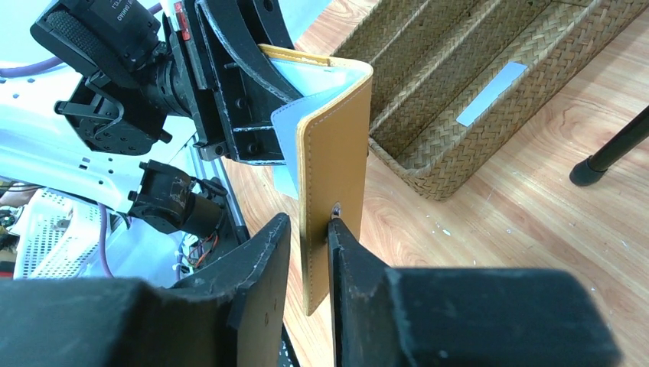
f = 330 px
Input: What forward advance puts the fingertips level with the card holder at (321, 124)? Roughly is fine. Don't use digits.
Output: one centimetre
Input: distance from fingertips to the woven tray at (438, 45)? Roughly is fine. Don't use digits.
Output: thirty-seven centimetres
